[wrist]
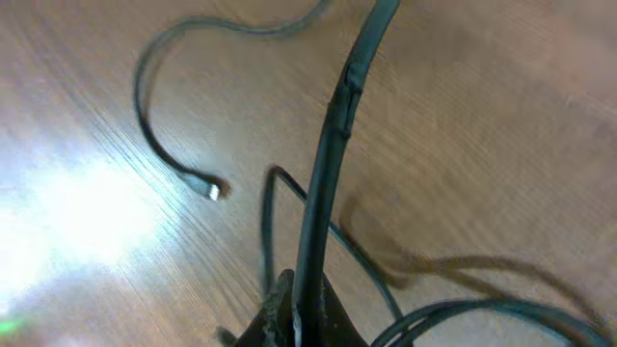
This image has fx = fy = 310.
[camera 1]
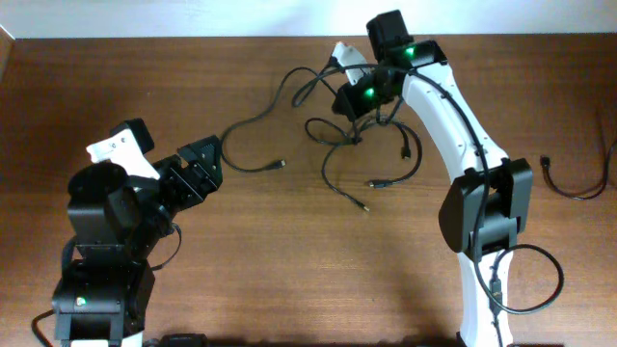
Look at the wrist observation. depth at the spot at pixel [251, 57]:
26.1 cm.
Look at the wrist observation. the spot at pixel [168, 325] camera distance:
27.1 cm.
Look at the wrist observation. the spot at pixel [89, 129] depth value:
32.5 cm.
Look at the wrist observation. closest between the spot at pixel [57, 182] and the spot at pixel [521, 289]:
The spot at pixel [521, 289].
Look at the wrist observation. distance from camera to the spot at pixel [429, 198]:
20.5 cm.
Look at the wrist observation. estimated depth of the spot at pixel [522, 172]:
18.8 cm.
